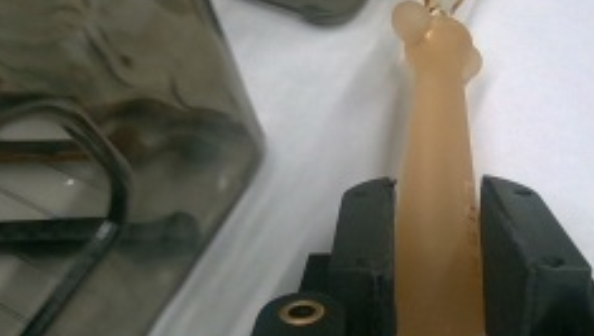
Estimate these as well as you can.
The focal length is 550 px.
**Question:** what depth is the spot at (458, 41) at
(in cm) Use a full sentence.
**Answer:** Measured from the camera, the spot at (458, 41) is 11.0 cm away.

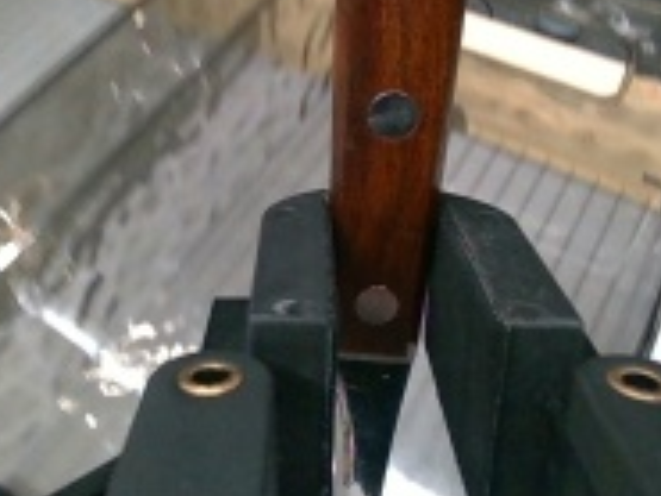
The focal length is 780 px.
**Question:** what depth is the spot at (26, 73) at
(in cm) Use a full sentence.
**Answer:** Measured from the camera, the spot at (26, 73) is 34.7 cm away.

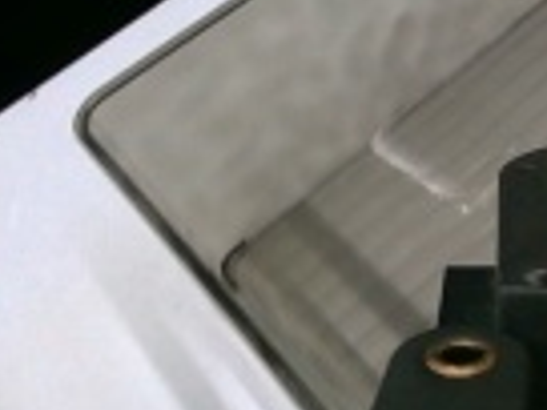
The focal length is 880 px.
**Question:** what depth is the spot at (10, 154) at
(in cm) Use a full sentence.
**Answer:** Measured from the camera, the spot at (10, 154) is 36.8 cm away.

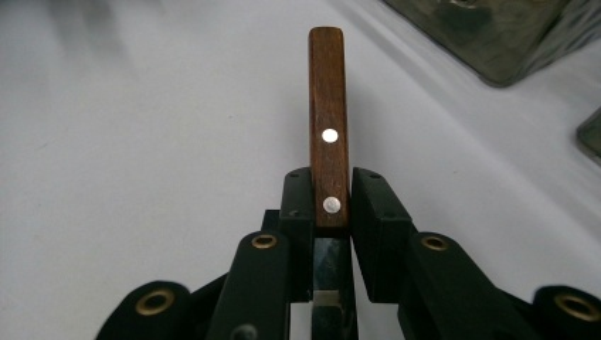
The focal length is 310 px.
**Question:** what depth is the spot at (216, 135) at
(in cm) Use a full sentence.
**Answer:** Measured from the camera, the spot at (216, 135) is 16.7 cm away.

